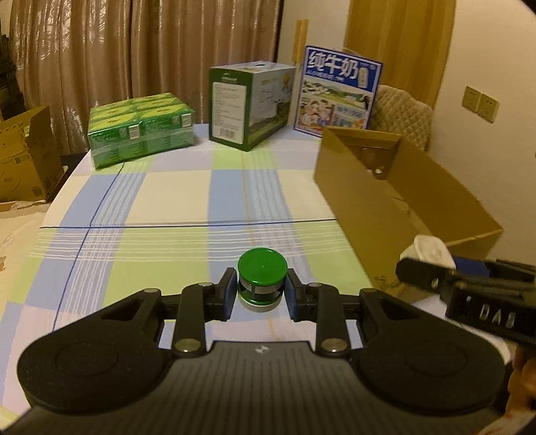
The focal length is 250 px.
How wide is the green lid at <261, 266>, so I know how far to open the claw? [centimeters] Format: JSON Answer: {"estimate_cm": 2.9}
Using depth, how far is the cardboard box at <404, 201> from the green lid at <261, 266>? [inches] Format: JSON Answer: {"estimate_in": 20.2}
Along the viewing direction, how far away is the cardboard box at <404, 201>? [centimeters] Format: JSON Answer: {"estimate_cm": 52.4}
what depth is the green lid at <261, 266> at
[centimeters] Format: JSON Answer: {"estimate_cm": 14.3}
